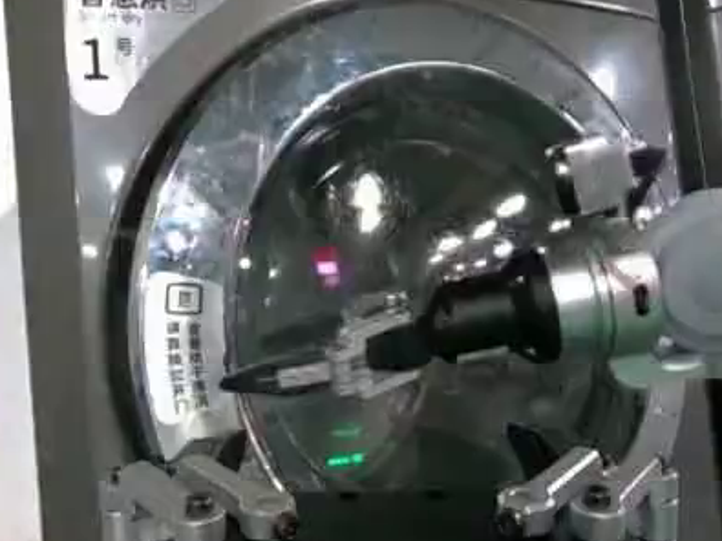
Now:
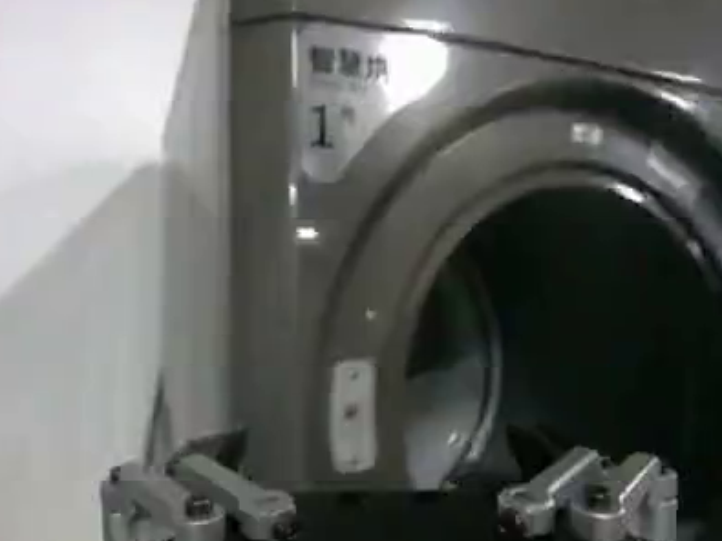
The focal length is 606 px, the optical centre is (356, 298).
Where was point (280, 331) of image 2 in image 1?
[70, 262]
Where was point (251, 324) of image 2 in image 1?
[41, 258]
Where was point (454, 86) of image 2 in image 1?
[240, 10]
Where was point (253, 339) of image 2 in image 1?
[44, 272]
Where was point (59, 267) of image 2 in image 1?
out of view
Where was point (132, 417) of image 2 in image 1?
hidden
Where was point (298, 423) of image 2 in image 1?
[95, 348]
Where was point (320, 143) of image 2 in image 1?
[94, 75]
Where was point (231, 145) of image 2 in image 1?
[10, 89]
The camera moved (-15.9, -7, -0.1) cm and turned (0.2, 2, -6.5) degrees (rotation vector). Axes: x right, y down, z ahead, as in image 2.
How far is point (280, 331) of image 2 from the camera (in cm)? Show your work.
Match in image 1: (70, 262)
Lens distortion: small
With the camera's turn undone = (70, 262) rotated by (-0.2, -2, 6.5) degrees = (50, 230)
Disparity in x = 50 - 280 = -230 px
Pixels from centre = 50 - 356 = -306 px
Depth = (focal length * move right - pixels from centre * move ahead) / disparity = (606 * (-15.9) - (-306) * (-0.1)) / (-230) = (-9635.4 - 30.6) / (-230) = -9666 / (-230) = 42.0 cm
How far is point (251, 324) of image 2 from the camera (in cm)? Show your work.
Match in image 1: (41, 258)
Lens distortion: small
With the camera's turn undone = (41, 258) rotated by (-0.2, -2, 6.5) degrees = (20, 222)
Disparity in x = 20 - 251 = -231 px
Pixels from centre = 20 - 356 = -336 px
Depth = (focal length * move right - pixels from centre * move ahead) / disparity = (606 * (-15.9) - (-336) * (-0.1)) / (-231) = (-9635.4 - 33.6) / (-231) = -9669 / (-231) = 41.9 cm
